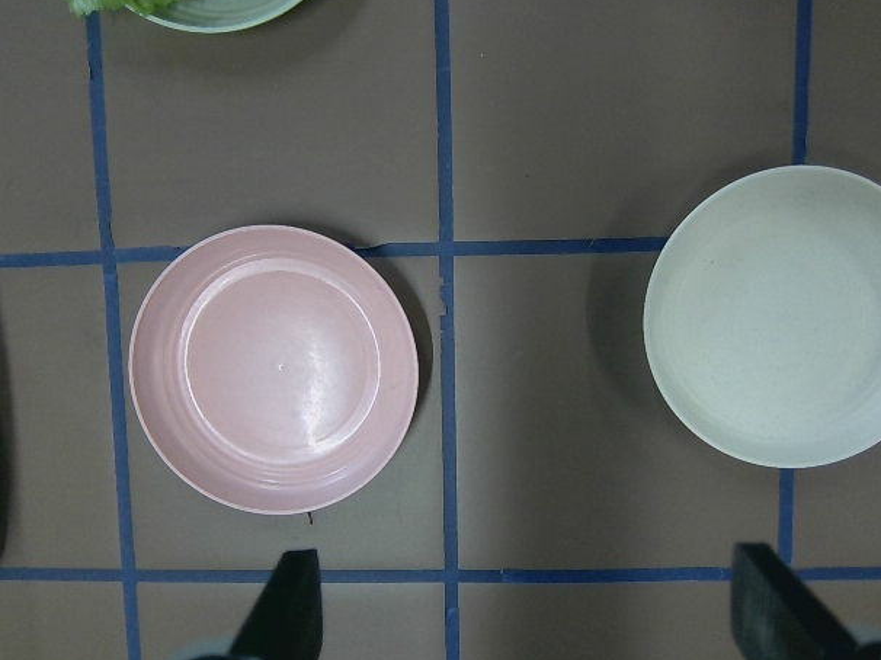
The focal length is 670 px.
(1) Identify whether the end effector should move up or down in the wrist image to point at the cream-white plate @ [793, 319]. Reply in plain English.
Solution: Shift up.
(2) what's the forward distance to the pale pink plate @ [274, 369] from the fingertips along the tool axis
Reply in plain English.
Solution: I'd say 326 mm.
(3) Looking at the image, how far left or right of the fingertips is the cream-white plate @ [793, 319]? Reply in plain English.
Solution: About 209 mm right.
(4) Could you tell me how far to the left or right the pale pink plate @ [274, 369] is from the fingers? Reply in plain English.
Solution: 156 mm left or so.
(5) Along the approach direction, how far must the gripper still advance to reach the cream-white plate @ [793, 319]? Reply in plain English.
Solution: 312 mm ahead.
